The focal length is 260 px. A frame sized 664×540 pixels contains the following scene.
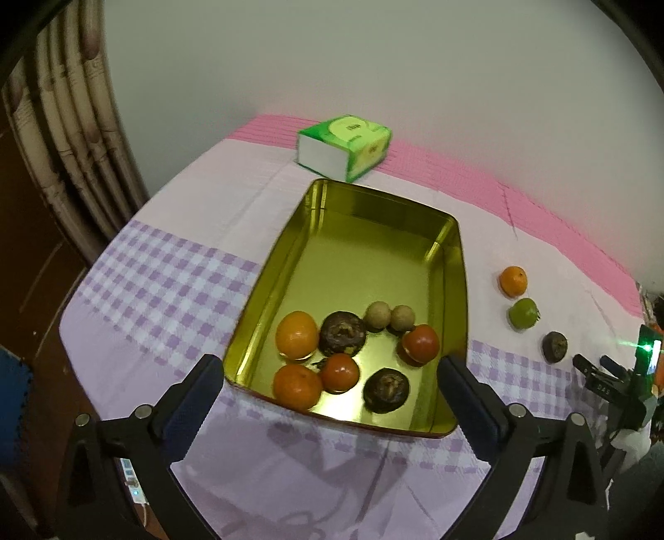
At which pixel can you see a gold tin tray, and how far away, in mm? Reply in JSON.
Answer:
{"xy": [365, 258], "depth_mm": 282}

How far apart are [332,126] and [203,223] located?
23.3 centimetres

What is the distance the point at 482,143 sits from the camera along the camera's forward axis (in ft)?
1.31

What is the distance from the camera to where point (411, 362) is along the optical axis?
219 millimetres

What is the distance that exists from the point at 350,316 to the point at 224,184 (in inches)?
10.76

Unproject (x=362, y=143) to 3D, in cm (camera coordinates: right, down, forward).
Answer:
(4.6, -19.5, 32.2)

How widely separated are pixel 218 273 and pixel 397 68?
468mm

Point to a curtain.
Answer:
[62, 137]

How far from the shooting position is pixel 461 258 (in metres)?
0.23

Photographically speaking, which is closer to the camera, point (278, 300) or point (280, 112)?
point (278, 300)

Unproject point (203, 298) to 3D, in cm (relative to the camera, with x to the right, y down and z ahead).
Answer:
(-12.8, 1.6, 23.6)

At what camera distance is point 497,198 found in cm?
40.1

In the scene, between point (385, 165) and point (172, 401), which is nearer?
point (172, 401)

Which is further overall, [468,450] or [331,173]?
[331,173]

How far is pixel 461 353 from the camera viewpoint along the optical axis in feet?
0.61

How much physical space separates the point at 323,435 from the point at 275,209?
26.0 cm

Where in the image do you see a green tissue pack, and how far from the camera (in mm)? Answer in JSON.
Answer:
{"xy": [345, 146], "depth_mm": 310}

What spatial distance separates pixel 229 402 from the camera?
18.7 cm

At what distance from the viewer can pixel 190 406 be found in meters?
0.07

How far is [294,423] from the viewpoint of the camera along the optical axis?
185 millimetres
